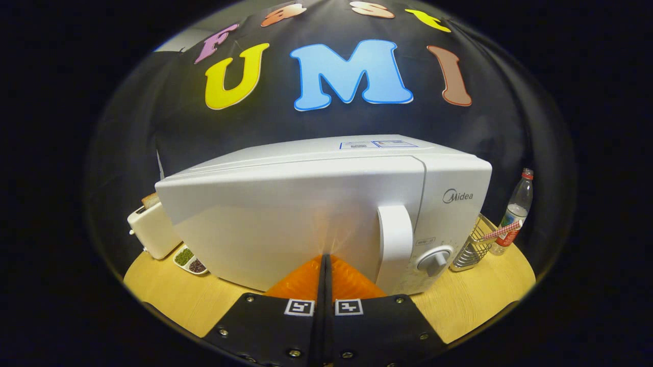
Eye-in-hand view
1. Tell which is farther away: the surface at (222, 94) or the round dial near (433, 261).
The surface at (222, 94).
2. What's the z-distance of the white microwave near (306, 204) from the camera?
About 4.4 in.
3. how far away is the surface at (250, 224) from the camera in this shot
About 5.0 in.
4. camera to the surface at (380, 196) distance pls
About 4.2 in.
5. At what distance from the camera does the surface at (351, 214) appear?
About 4.5 in.
